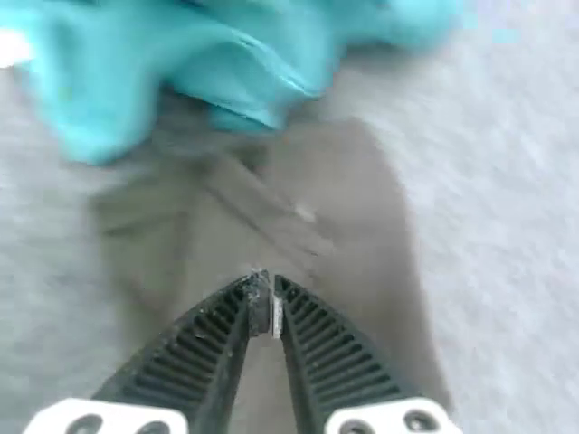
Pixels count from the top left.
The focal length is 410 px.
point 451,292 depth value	251 mm.
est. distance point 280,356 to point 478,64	208 mm.
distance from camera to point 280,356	218 mm.
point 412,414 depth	75 mm.
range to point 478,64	249 mm.
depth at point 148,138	199 mm.
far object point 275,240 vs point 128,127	Point 275,240.
